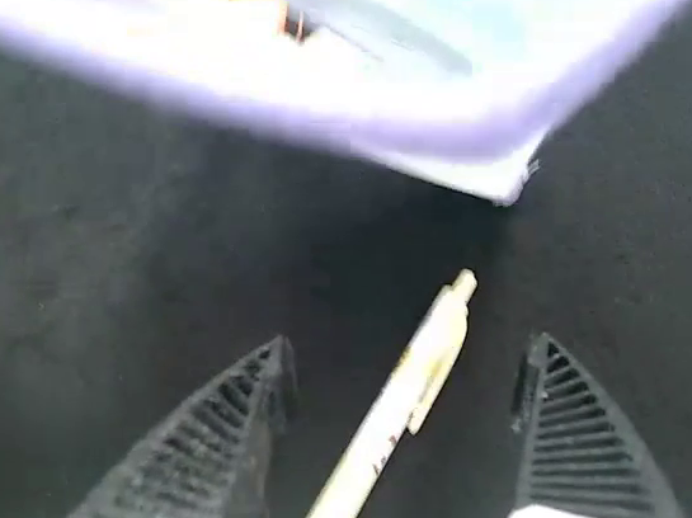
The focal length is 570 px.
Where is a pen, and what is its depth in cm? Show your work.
Position in the image: (417, 366)
Endpoints: (360, 424), (396, 445)
Span in the image = √((396 − 360)² + (445 − 424)²) = 42 px
Physical span ≈ 1.4 cm
Depth = focal length × physical span ÷ span in the image = 570 × 1.4 ÷ 42 = 19.0 cm
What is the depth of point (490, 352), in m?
0.214
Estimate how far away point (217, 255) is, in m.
0.222
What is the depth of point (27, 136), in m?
0.240
